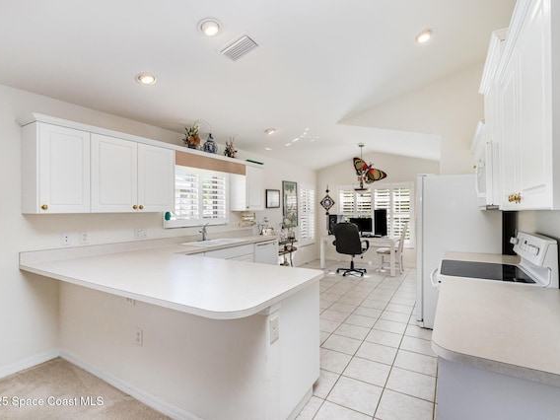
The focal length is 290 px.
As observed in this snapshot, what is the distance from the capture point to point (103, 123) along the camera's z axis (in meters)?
2.86

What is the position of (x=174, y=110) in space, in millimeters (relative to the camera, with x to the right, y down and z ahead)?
(-1115, -1045, 3045)

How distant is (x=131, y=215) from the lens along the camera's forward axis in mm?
3105

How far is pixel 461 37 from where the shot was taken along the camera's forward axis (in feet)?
9.05

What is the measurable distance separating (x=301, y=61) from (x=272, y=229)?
9.76 ft

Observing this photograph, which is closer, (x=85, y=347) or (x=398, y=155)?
(x=85, y=347)

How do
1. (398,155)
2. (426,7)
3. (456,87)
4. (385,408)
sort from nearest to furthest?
(385,408), (426,7), (456,87), (398,155)

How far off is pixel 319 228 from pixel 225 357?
5907 mm

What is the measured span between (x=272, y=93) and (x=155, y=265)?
206cm

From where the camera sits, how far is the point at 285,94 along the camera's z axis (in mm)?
3101

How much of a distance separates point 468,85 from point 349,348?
344 cm

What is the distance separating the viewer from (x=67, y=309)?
256 cm

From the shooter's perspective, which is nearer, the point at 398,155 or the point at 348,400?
the point at 348,400

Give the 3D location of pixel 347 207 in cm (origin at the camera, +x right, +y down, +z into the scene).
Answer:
(167, -6, 697)

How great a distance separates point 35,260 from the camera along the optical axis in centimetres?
241

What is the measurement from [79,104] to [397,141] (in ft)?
14.2

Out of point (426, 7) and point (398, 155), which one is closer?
point (426, 7)

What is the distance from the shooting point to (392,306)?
12.4 feet

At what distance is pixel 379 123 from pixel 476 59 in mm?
1273

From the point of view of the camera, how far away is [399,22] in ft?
7.57

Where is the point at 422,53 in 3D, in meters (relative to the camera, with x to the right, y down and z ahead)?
(1.46, -1.59, 2.87)

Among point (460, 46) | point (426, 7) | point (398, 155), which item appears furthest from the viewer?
point (398, 155)

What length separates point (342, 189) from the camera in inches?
277
